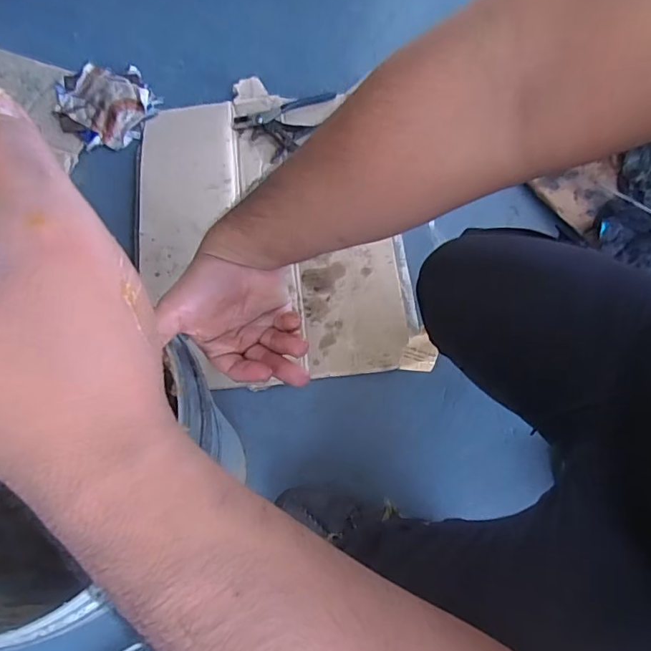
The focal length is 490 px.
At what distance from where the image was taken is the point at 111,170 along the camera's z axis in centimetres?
99.5

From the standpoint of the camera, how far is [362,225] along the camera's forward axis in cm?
32.7

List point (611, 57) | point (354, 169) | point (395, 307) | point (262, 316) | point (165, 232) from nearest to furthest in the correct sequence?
point (611, 57) < point (354, 169) < point (262, 316) < point (395, 307) < point (165, 232)

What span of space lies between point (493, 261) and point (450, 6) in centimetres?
86.6

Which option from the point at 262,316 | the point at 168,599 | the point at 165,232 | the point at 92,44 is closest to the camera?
the point at 168,599

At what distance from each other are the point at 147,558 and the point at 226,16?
4.104ft

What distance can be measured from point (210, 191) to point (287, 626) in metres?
0.861

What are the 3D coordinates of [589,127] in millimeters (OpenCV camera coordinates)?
(122, -90, 232)

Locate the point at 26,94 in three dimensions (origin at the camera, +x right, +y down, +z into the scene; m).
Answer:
(-0.631, -0.479, 1.107)

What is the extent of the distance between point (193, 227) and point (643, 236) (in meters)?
0.787

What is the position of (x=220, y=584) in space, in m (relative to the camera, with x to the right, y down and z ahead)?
(-0.030, 0.074, 0.133)

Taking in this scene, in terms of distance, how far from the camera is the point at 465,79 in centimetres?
24.9

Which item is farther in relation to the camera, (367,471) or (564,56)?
(367,471)

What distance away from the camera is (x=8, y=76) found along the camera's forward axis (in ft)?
3.722

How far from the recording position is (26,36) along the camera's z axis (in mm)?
1162

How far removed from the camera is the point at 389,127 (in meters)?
0.272

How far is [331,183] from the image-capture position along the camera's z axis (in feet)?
1.017

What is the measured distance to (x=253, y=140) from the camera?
3.170 ft

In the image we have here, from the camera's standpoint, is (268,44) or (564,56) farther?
(268,44)

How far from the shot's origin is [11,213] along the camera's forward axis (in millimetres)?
130

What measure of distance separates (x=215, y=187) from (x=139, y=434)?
2.733 ft

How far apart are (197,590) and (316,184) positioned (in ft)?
0.823
